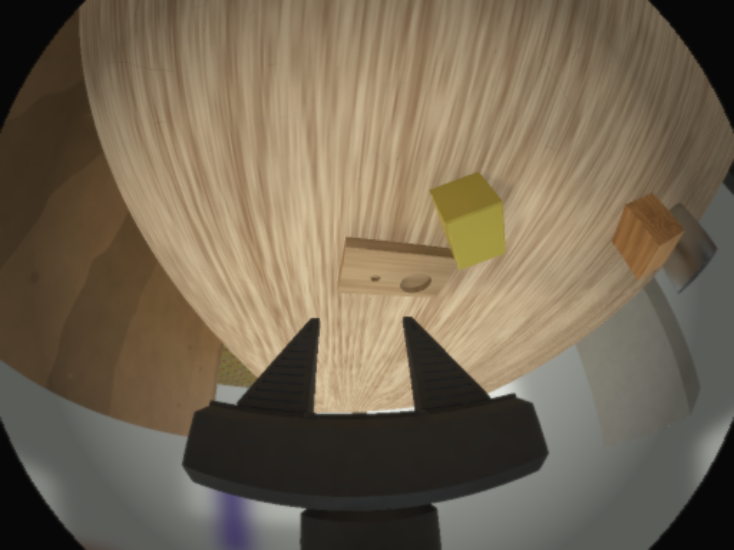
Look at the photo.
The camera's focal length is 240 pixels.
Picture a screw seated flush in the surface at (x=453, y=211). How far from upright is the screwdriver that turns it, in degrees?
89

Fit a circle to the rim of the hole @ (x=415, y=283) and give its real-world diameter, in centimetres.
2

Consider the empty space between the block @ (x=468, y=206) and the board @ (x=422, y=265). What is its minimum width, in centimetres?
1

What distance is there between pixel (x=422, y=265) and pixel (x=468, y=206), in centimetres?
6

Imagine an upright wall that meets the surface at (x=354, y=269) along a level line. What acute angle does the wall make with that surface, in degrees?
90

